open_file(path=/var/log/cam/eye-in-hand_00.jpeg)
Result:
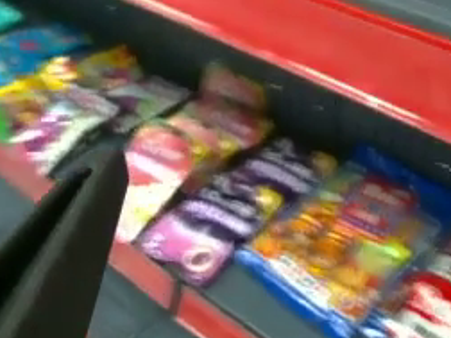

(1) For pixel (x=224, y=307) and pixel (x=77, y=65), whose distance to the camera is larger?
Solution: pixel (x=77, y=65)
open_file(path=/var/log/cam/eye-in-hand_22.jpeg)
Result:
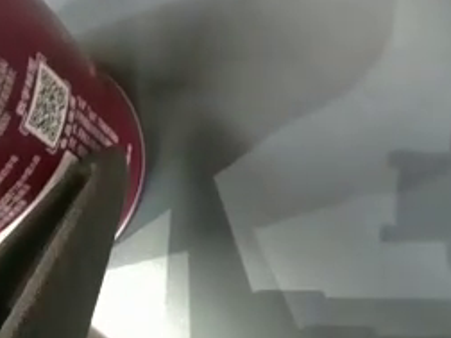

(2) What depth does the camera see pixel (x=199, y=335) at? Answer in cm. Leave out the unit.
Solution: 15.2
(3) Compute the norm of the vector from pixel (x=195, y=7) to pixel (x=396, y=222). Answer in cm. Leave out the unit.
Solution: 8.7
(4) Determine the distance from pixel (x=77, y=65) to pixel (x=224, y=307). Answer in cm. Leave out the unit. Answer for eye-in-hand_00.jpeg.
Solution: 54.6
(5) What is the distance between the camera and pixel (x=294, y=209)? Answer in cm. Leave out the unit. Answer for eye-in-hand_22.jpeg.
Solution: 15.8
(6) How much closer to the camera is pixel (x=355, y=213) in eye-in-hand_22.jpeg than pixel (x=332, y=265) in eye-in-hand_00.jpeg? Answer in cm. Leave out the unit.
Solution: 47.9
